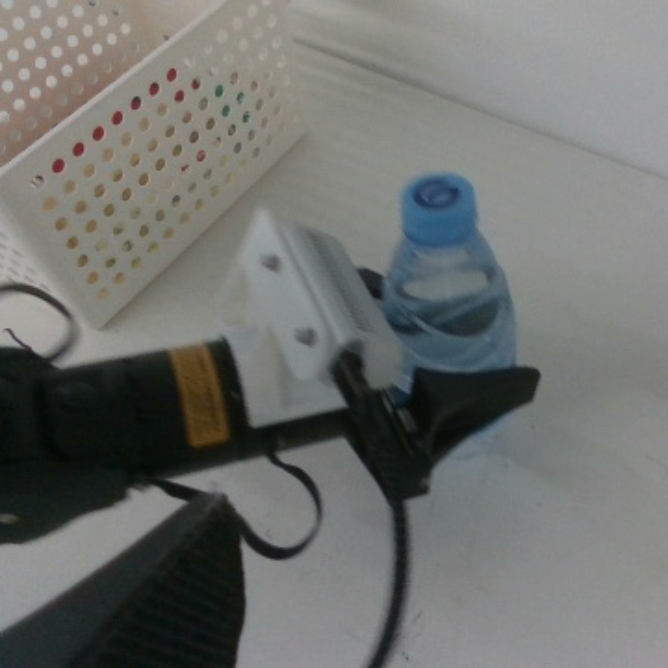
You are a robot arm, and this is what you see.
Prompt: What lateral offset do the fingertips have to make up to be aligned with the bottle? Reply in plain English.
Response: Relative to the jaws, the side-to-side position of the bottle is 0.7cm to the left.

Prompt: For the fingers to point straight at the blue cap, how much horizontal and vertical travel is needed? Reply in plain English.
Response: The sideways and vertical offset from the gripper's axis to the blue cap is 1.1cm to the left and 0.7cm up.

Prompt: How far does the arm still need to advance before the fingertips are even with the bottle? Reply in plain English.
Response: The axial distance from the jaws to the bottle is 25.2cm.

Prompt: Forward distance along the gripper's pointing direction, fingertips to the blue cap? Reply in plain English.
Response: Ignoring sideways offset, the blue cap is ahead of the fingertips along the gripper's pointing direction by 25.2cm.

